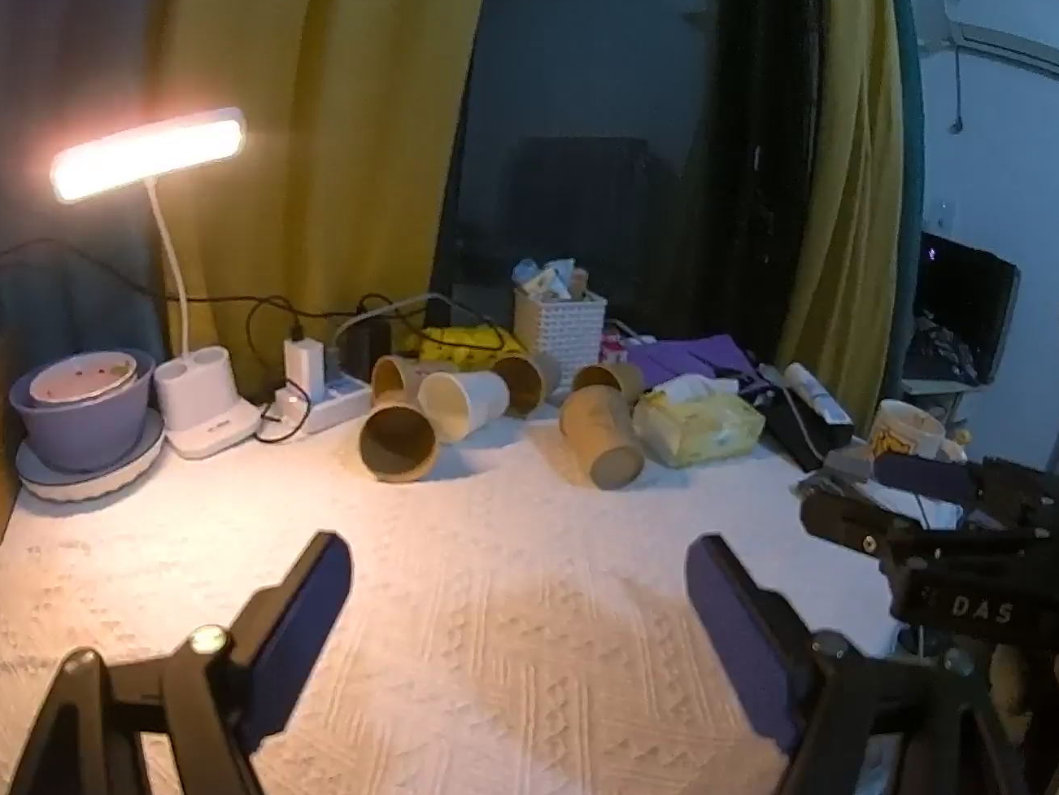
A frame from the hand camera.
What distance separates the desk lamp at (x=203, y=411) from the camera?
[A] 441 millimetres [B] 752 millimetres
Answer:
A
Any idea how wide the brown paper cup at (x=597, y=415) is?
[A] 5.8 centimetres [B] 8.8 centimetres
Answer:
A
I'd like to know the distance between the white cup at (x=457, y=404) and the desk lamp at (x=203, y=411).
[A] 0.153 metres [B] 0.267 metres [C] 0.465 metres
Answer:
B
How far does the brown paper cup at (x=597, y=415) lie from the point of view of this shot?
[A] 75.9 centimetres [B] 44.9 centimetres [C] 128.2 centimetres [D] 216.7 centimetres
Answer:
B
